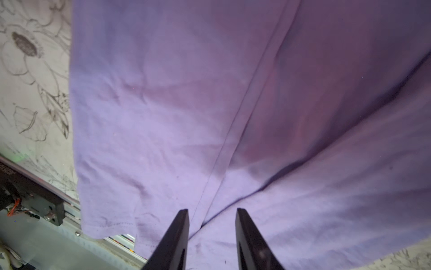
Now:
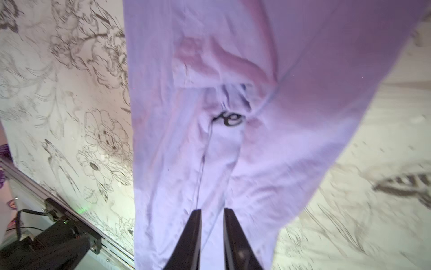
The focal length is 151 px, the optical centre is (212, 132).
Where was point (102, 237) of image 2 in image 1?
[65, 202]
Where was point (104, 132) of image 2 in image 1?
out of view
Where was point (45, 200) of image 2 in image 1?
out of view
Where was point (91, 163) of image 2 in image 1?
[18, 34]
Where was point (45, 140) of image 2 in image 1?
out of view
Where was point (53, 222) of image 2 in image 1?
out of view
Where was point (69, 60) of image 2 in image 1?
out of view
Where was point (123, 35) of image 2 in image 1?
out of view
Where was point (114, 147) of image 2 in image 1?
out of view
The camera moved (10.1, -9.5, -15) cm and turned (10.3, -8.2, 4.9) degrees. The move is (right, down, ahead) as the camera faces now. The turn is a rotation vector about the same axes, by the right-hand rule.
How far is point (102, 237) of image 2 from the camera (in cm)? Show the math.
In image 1: (65, 202)
Lens distortion: small, but non-square pixels can throw off triangulation
Depth ~ 38.5 cm
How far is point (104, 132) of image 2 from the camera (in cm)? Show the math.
In image 1: out of view, so can't triangulate
Depth ~ 26.2 cm
